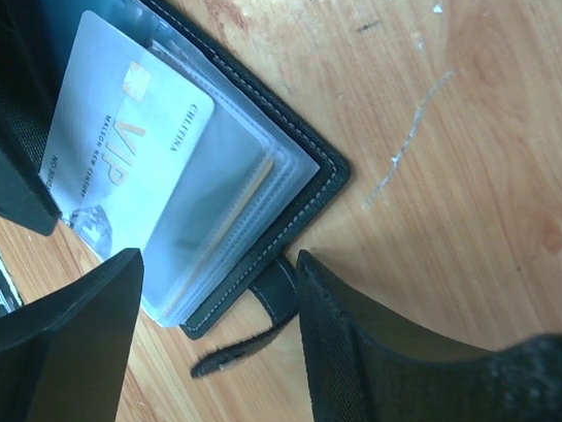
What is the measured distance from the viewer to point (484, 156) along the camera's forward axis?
0.391ft

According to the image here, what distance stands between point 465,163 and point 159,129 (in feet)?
0.296

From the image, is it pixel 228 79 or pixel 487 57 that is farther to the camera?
pixel 228 79

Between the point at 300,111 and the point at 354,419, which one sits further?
the point at 300,111

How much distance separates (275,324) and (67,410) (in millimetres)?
92

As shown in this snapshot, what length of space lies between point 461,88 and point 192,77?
0.075m

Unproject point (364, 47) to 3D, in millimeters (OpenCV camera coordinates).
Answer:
(22, -45, 123)

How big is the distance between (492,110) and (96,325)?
0.108m

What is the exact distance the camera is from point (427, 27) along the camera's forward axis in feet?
0.377

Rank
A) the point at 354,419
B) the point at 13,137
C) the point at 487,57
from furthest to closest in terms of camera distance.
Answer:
1. the point at 13,137
2. the point at 487,57
3. the point at 354,419

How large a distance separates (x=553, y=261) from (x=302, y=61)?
0.280 ft

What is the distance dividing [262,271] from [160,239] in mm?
38

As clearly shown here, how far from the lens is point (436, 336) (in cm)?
8.1

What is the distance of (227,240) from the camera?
0.148 metres

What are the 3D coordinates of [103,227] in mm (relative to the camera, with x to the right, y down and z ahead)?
(-69, 6, 166)

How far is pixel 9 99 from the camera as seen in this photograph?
15.6 cm

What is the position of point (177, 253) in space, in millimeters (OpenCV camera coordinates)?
(-37, 15, 155)

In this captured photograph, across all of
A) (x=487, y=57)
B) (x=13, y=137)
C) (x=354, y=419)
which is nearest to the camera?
(x=354, y=419)

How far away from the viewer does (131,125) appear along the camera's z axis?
0.143m

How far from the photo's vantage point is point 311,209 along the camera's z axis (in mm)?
140

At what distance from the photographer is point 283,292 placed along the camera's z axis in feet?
0.514

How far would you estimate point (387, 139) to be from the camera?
128 mm

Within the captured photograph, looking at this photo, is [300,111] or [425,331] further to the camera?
[300,111]
